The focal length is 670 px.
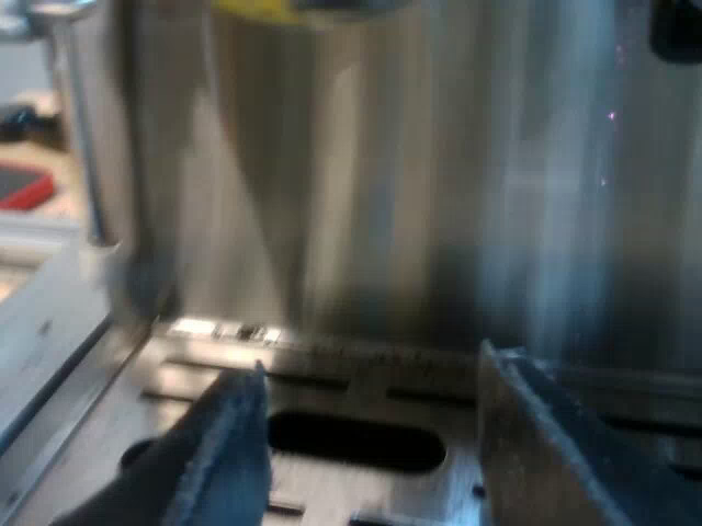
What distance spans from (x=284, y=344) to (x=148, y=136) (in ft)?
0.274

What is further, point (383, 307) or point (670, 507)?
point (383, 307)

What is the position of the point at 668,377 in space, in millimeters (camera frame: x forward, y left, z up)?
(218, -99, -33)

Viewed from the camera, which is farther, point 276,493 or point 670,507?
point 276,493

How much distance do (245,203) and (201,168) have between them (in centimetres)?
1.8

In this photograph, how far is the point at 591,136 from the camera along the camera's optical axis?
0.190m

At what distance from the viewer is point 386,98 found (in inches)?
7.70

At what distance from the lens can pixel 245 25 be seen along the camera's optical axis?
19.3 cm

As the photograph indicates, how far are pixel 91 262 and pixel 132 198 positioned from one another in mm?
26

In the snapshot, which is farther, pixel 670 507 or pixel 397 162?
pixel 397 162

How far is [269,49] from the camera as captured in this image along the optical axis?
195mm

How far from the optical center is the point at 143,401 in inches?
8.62

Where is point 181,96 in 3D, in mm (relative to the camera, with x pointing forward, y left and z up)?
(208, 55, 55)

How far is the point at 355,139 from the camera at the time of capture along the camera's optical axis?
0.203 m

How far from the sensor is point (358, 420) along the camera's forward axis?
0.208 metres

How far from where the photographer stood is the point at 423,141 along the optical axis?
0.200 meters

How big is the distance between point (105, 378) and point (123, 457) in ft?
0.131

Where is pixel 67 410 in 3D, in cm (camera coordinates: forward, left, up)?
(22.1, 9.6, -4.4)

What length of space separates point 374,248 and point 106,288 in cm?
9.6

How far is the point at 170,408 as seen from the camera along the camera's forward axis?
21.6 cm

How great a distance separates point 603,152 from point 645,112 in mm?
15
